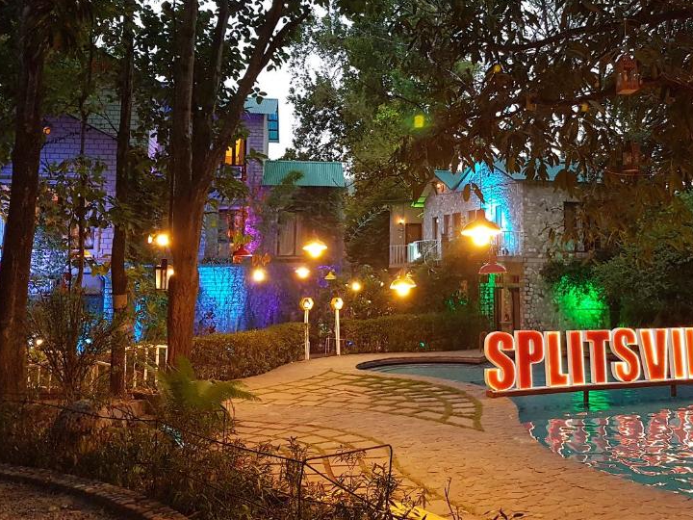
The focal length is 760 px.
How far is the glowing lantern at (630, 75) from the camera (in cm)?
566.8
